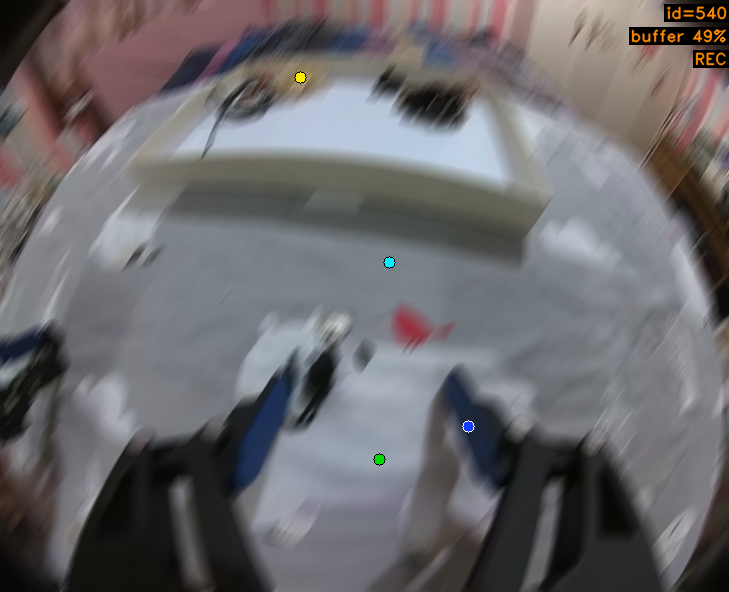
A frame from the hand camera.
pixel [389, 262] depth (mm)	153
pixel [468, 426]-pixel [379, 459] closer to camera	pixel [468, 426]
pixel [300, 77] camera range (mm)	234
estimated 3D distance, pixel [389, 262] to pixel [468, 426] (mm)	95
